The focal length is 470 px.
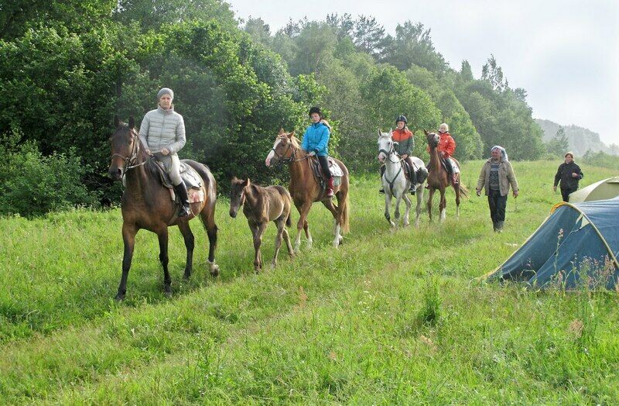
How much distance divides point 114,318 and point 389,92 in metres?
34.7

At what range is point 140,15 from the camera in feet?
105

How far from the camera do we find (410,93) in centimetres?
3891

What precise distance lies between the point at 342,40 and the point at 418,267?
63.0m

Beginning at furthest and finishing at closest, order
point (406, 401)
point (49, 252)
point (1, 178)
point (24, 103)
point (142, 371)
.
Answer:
point (24, 103), point (1, 178), point (49, 252), point (142, 371), point (406, 401)

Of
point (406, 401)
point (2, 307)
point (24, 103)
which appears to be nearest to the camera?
point (406, 401)

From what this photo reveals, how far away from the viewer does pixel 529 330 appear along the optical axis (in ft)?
16.5

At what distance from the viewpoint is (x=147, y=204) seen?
26.2 feet

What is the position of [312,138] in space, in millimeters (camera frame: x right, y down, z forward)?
(81, -1512, 11094)

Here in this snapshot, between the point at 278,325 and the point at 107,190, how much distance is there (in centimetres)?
1680

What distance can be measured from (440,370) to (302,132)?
19.6 meters

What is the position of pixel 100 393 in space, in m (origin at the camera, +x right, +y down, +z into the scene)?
(-1.86, 1.70, 4.23)

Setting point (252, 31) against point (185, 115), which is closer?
point (185, 115)

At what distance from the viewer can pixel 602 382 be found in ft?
12.8

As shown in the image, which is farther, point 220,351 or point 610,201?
point 610,201

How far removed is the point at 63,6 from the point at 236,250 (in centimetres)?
2036

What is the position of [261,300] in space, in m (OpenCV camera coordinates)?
(-0.76, 1.52, 7.41)

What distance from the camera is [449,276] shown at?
8.09 meters

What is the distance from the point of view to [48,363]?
18.4ft

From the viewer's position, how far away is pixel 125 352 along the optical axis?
5703mm

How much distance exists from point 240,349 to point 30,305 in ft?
15.0

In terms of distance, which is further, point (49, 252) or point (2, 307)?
point (49, 252)

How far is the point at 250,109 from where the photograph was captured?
21047 mm
